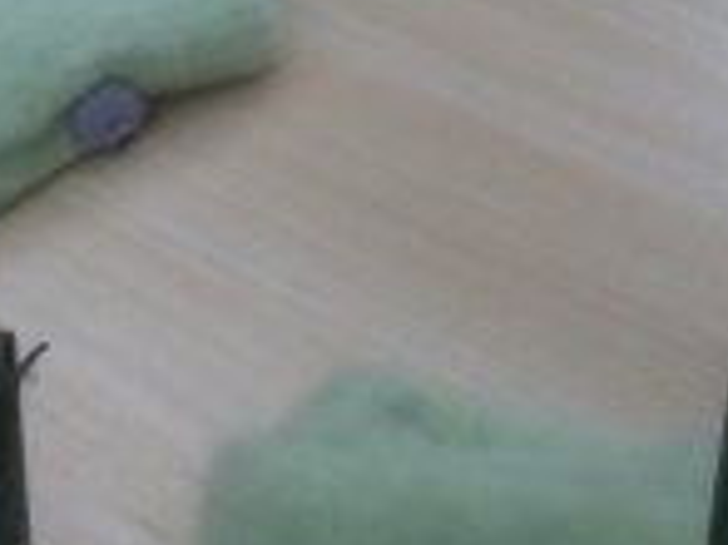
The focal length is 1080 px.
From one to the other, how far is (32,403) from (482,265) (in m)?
0.076

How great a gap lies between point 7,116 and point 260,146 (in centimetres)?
4.5

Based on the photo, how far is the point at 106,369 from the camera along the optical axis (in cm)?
16.8

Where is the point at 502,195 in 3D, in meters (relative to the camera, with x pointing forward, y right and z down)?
(0.188, 0.023, -0.013)

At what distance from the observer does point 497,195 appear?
0.188 m

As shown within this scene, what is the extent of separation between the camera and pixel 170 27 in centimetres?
19.9

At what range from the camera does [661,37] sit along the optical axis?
0.211 meters

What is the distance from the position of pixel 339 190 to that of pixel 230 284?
0.027 metres

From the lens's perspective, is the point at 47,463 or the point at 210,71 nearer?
the point at 47,463

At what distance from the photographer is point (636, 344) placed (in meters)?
0.168

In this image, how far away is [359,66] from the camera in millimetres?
210

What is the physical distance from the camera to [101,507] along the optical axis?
15.3 centimetres

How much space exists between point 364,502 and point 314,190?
0.078 meters

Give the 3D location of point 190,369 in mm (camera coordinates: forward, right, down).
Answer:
(168, -28, 15)

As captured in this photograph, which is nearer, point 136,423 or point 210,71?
point 136,423

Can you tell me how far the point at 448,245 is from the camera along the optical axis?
0.596 feet

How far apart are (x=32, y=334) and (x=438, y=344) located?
66 millimetres

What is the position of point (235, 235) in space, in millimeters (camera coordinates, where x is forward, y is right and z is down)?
(185, -22, -6)

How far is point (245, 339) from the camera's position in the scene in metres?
0.171
